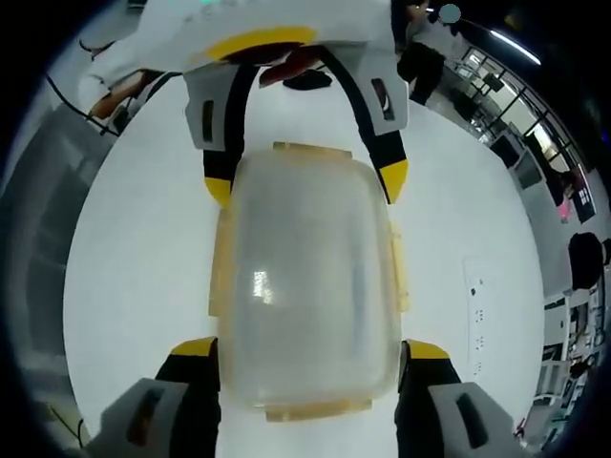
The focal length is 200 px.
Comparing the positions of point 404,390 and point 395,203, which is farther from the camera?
point 395,203

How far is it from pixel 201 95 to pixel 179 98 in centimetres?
32.5

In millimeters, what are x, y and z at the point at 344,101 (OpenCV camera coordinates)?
(69, -264, 303)

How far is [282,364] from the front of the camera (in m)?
0.119

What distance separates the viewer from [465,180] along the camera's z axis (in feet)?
0.987

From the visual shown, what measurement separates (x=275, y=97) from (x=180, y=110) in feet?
0.547

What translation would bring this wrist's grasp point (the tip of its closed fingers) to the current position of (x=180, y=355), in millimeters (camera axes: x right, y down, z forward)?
(-69, -4, -59)

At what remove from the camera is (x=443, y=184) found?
0.892 feet

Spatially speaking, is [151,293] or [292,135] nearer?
[151,293]

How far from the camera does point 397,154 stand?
0.102 metres

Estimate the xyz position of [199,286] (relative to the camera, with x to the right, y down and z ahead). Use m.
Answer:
(-0.096, 0.039, 0.158)

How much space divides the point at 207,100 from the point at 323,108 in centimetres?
26.4

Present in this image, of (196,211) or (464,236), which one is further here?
(464,236)

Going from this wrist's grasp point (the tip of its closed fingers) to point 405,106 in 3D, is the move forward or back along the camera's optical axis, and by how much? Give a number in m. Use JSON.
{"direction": "back", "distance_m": 0.051}

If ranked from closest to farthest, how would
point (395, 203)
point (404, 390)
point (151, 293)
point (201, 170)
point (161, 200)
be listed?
point (404, 390), point (151, 293), point (161, 200), point (201, 170), point (395, 203)

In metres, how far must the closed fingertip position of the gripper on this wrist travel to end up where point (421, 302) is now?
0.131

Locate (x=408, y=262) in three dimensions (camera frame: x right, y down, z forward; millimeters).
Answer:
(112, 22, 204)

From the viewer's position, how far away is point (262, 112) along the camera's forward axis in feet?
0.824

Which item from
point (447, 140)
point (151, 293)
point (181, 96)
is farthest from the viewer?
point (447, 140)

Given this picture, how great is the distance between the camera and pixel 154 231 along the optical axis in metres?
0.165

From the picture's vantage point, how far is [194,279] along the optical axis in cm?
15.9

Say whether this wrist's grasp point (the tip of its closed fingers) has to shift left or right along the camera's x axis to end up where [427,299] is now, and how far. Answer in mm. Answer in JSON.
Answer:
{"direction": "right", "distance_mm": 125}

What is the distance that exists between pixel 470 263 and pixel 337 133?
0.910ft

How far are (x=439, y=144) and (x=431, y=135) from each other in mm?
29

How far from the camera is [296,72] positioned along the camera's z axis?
0.098 metres

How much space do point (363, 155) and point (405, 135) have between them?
139 millimetres

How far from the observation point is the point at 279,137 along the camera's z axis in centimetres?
23.4
